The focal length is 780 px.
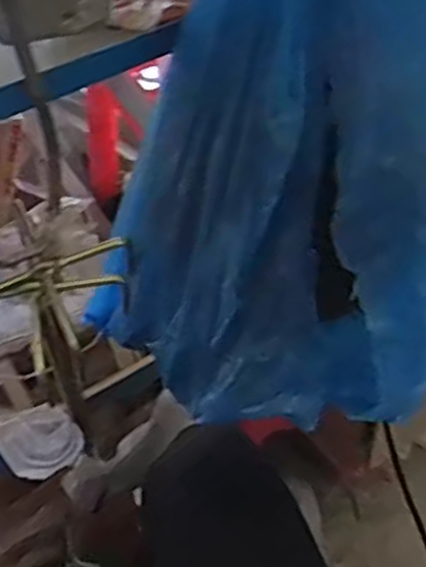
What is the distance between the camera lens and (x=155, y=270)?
1.688 ft

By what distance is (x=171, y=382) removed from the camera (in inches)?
22.28

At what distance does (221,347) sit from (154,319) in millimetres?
55

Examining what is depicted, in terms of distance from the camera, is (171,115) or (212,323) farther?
(212,323)

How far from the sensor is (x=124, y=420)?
1.05 m

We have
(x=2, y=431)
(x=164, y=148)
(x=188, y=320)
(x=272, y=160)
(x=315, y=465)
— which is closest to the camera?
(x=272, y=160)

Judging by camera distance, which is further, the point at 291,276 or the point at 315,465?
the point at 315,465

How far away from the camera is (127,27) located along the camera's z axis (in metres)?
0.43

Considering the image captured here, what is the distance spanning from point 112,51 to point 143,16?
4.1 centimetres

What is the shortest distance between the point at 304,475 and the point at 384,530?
0.13 metres

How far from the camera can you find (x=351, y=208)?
0.42 meters

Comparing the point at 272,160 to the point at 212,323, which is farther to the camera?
the point at 212,323

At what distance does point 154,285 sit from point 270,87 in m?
0.17

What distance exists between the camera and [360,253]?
1.423ft

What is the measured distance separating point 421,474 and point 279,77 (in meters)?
0.95

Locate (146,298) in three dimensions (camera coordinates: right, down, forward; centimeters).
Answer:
(-4.6, 1.0, 53.3)

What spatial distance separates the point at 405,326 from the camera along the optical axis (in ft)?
1.49

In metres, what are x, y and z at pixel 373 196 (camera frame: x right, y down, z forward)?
(0.081, -0.045, 0.407)

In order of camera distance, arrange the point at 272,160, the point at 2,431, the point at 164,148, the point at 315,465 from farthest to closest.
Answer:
the point at 315,465 → the point at 2,431 → the point at 164,148 → the point at 272,160

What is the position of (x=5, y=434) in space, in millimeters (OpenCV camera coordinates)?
(-195, 141, 737)

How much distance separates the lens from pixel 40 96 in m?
0.42

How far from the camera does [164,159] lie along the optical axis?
471 millimetres

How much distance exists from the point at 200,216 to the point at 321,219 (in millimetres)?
71
